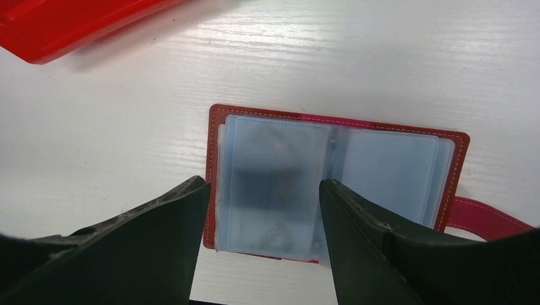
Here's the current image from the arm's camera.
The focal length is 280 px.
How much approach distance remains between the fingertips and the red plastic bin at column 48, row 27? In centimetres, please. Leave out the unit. 5.6
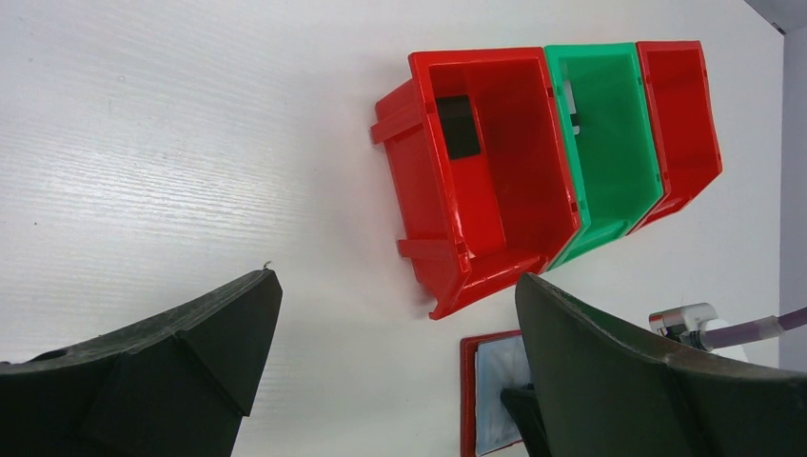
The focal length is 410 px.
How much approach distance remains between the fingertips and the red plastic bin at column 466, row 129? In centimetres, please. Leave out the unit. 21.4
